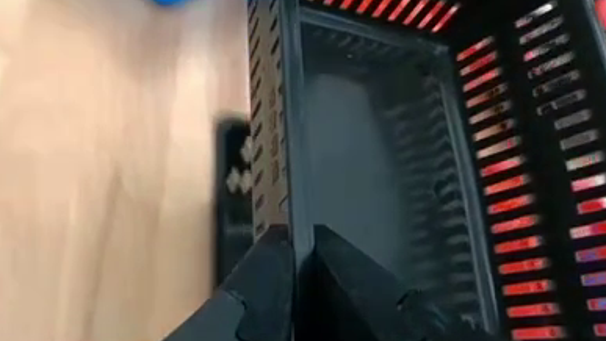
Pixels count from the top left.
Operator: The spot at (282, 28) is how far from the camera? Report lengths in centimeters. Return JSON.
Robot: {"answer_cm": 12.0}
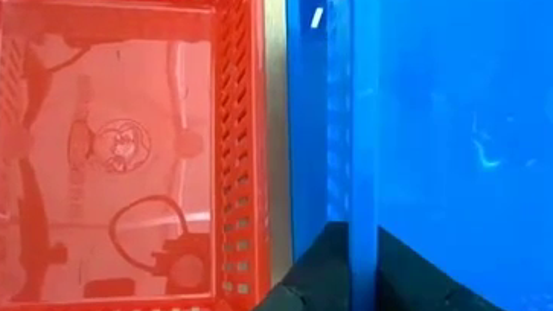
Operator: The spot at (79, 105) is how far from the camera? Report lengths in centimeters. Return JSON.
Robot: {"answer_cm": 19.7}
